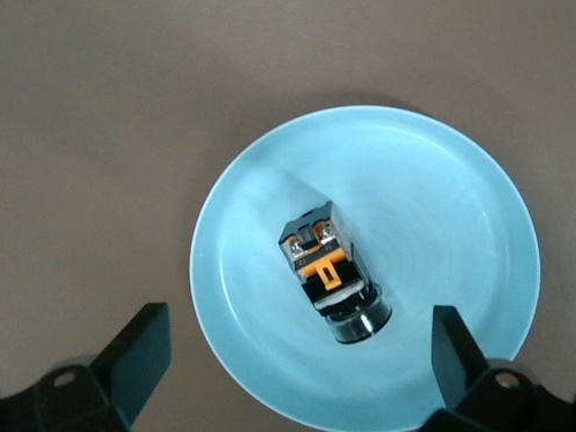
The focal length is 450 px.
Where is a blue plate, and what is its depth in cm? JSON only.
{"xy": [433, 213], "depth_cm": 24.5}
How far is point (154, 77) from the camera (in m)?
0.245
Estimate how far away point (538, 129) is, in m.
0.241
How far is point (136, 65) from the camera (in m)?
0.245
